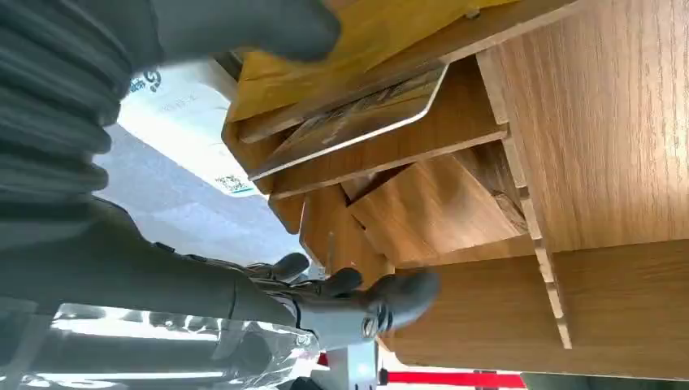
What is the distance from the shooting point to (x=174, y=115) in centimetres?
19.4

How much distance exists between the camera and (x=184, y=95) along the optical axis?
181 mm

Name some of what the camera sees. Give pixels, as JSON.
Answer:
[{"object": "box", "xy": [439, 207]}]
